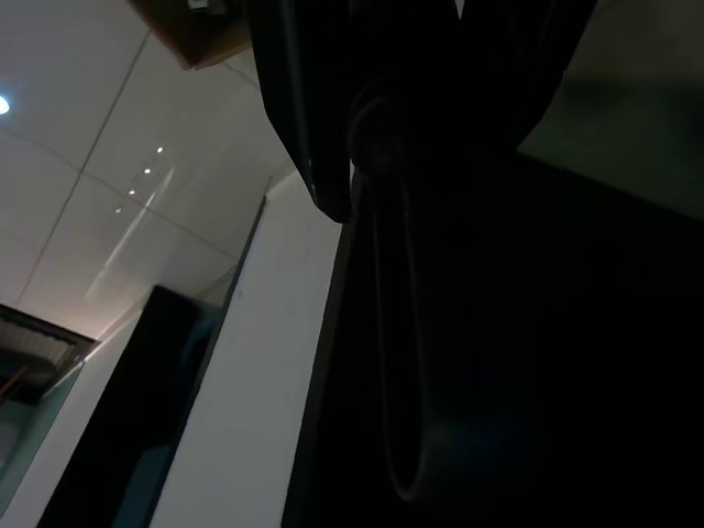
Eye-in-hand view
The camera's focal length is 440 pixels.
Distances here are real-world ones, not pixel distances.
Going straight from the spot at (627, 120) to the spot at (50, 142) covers 46.9 in.
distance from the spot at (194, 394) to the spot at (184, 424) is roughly 2.1 in
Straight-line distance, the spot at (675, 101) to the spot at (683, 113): 1.0 in.
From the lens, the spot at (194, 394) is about 30.8 in away.
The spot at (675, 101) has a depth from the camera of 29.6 in.
